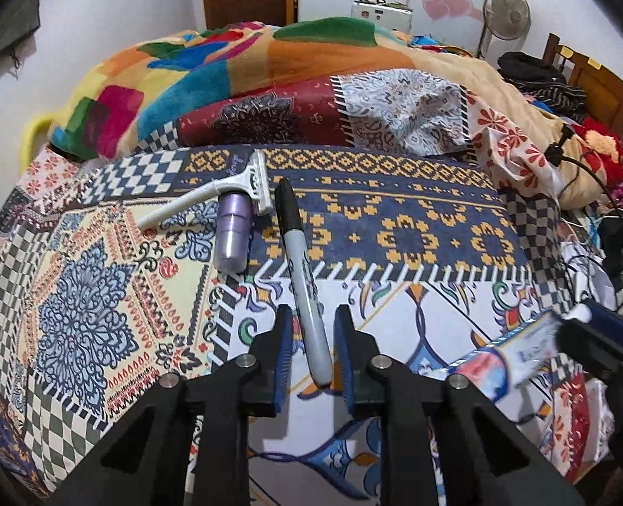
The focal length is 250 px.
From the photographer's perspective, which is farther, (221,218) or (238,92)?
(238,92)

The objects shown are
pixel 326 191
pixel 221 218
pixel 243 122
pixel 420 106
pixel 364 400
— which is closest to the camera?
pixel 364 400

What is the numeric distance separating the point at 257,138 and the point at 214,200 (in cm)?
13.8

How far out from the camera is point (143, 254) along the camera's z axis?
147 mm

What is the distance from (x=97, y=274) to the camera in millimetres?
138

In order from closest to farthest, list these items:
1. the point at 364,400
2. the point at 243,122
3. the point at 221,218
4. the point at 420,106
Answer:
the point at 364,400 < the point at 221,218 < the point at 420,106 < the point at 243,122

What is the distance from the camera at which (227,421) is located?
54mm

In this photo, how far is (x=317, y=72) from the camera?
0.245 m

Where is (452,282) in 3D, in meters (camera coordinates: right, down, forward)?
(0.085, 0.018, 0.136)

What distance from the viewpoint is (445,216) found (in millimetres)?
165

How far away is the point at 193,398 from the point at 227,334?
5.8cm

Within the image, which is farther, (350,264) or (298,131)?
(298,131)

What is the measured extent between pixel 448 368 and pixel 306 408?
0.246ft

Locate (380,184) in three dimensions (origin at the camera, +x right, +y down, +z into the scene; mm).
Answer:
(52, -52, 181)

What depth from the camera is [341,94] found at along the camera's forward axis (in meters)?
0.233

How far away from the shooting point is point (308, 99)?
0.782ft

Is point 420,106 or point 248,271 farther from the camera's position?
point 420,106

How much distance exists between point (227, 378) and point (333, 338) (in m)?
0.063

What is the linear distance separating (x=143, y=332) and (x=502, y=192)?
335 millimetres

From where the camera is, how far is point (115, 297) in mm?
129

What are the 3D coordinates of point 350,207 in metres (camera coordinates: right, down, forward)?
(0.026, -0.031, 0.167)

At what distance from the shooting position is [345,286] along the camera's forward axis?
13.7 cm

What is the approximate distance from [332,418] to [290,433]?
0.069 ft
